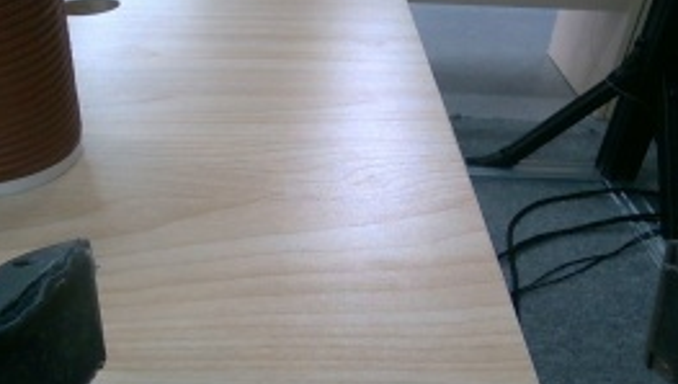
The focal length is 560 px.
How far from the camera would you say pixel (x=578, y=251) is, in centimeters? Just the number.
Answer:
121.2
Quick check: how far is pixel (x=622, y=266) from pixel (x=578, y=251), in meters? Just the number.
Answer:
0.090
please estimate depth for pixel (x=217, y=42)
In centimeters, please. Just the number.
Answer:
37.4
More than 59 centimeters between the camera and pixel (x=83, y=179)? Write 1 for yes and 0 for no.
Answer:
0
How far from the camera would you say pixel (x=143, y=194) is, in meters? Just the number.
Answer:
0.227
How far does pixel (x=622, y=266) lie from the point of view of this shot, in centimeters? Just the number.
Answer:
117.2
